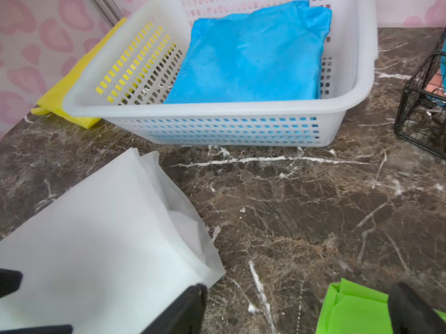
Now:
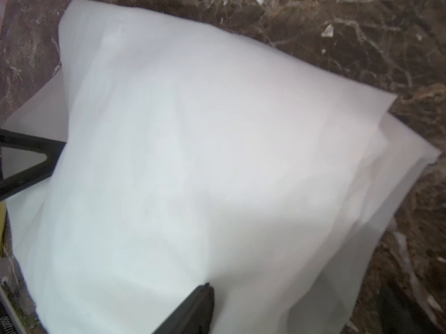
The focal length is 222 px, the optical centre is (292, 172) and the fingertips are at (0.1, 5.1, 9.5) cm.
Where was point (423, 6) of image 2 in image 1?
[277, 206]
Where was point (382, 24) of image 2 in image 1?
[264, 210]
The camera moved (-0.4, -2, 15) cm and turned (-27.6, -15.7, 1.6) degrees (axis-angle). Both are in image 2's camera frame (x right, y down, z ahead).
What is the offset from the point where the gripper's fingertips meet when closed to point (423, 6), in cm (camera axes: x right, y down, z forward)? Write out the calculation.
Same point in image 1: (277, 206)
Lens distortion: small, but non-square pixels can throw off triangulation
Depth by eye ≈ 9.9 cm
Right of the camera ≈ 5.9 cm
Down from the camera ≈ -7.0 cm
Offset = (right, down, depth) - fingertips = (5.9, -7.0, 9.9) - (0.1, 5.1, 9.5) = (5.8, -12.1, 0.4) cm
Between the fingers? no
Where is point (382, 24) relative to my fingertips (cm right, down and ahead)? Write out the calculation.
Same point in image 1: (264, 210)
Lens distortion: small, but non-square pixels can throw off triangulation
Depth by eye ≈ 10.6 cm
Right of the camera ≈ 4.3 cm
Down from the camera ≈ -6.6 cm
Offset = (right, down, depth) - fingertips = (4.3, -6.6, 10.6) - (0.1, 5.1, 9.5) = (4.2, -11.7, 1.1) cm
Between the fingers? no
